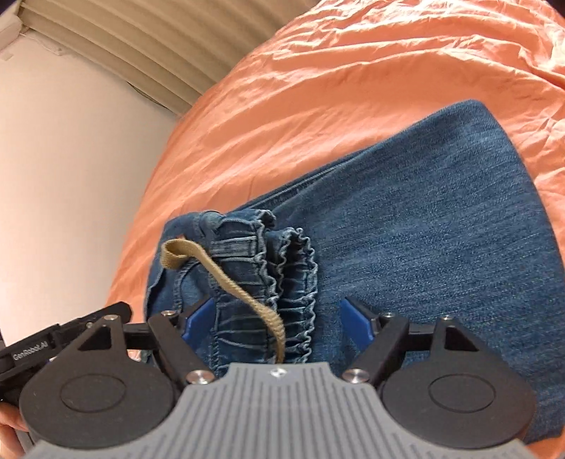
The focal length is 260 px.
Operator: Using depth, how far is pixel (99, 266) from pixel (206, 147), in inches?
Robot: 37.7 in
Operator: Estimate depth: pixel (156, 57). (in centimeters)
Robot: 127.1 cm
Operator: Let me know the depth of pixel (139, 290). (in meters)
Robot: 0.444 m
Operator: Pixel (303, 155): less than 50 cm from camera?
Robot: yes
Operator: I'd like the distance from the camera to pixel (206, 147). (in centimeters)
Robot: 52.6 cm
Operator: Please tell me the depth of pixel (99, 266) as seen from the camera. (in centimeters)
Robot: 106.5 cm
